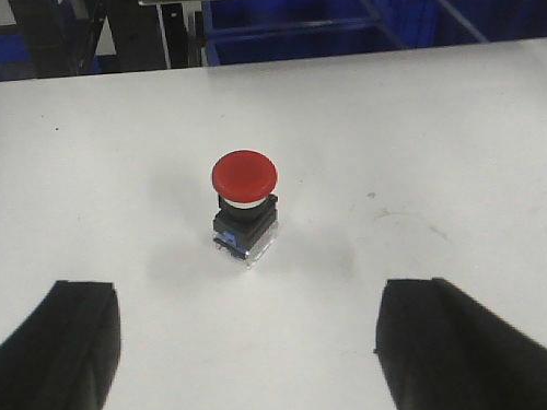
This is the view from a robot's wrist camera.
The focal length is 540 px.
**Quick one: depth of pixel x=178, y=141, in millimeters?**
Estimated at 429 mm.

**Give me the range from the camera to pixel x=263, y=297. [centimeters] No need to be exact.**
35 cm, roughly.

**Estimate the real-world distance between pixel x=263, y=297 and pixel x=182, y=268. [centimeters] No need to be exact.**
Somewhere around 6 cm.

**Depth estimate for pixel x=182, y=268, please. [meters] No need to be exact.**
Roughly 0.36 m.

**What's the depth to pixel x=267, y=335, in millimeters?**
Maybe 332 mm.

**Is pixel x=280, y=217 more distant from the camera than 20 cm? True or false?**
True

